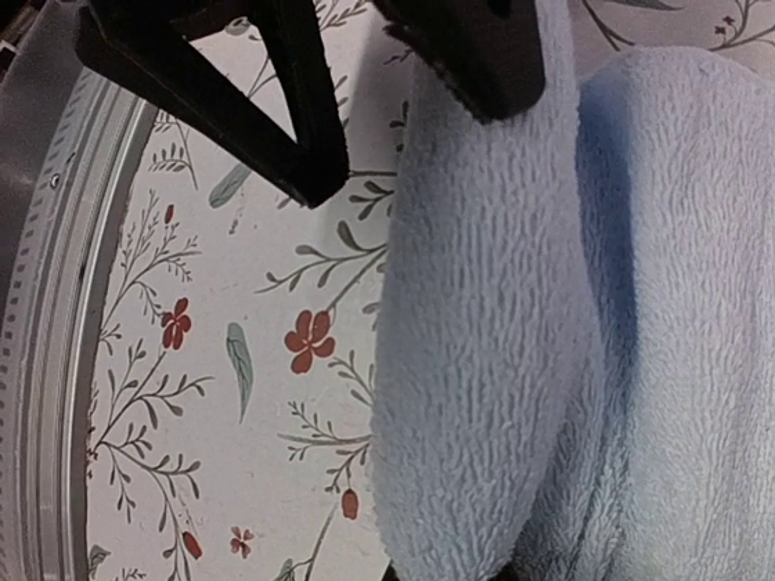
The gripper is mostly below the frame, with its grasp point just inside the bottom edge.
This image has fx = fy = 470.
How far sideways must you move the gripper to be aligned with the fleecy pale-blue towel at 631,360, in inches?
right: 1.5

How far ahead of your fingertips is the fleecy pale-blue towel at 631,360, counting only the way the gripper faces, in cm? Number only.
1.8

